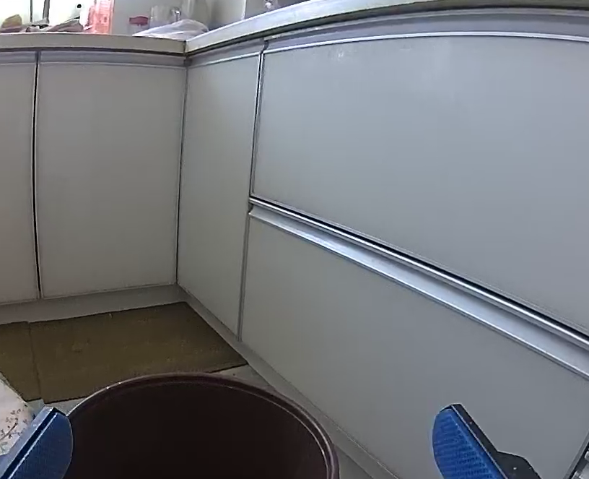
Query: Find the distance between point (x=538, y=357) and the camera. [m] Answer in JSON.
Result: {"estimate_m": 0.415}
Query: Find the distance between point (x=396, y=94) and the camera. [m] Answer in JSON.
Result: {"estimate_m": 0.568}
Query: Find the distance between point (x=234, y=273) and the camera. [m] Answer in JSON.
Result: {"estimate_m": 0.971}
